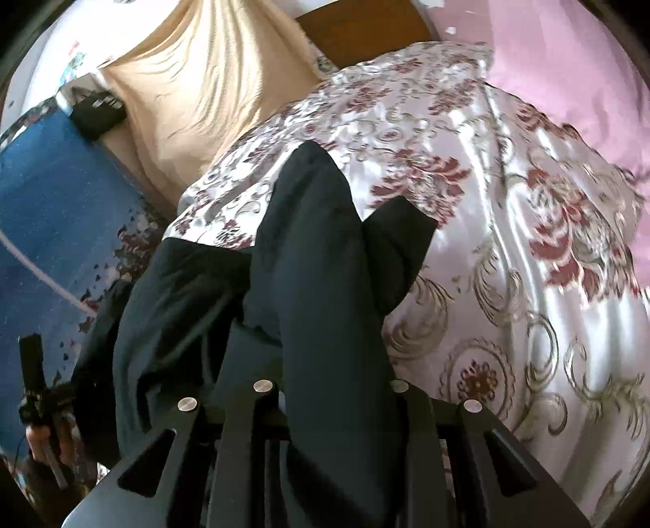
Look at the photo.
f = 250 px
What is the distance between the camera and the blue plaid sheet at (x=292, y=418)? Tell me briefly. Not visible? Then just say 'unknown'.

unknown

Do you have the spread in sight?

Yes.

